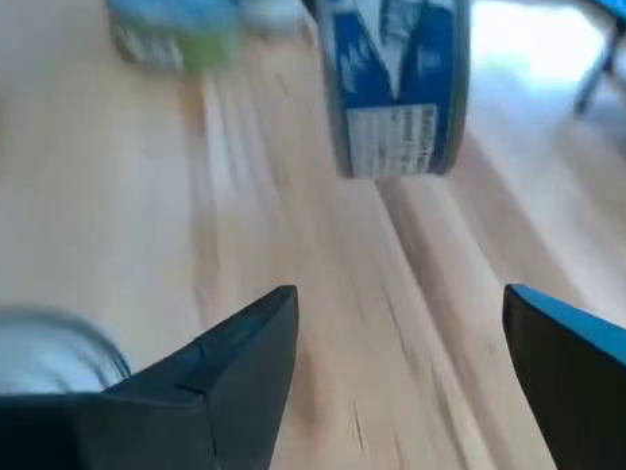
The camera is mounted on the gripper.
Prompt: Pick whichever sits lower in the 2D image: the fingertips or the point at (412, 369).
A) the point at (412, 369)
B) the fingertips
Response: A) the point at (412, 369)

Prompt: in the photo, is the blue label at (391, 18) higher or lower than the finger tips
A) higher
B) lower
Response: A) higher

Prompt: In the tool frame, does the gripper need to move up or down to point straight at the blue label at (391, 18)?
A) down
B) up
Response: B) up

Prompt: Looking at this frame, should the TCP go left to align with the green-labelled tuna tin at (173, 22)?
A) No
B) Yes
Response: B) Yes

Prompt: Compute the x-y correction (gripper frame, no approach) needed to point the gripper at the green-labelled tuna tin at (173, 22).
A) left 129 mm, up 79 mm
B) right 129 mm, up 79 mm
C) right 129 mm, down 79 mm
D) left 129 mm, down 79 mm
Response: A) left 129 mm, up 79 mm

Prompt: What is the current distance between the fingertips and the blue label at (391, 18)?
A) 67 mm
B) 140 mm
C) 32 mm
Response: A) 67 mm

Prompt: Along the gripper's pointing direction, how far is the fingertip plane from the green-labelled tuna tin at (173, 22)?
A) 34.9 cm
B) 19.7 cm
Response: B) 19.7 cm

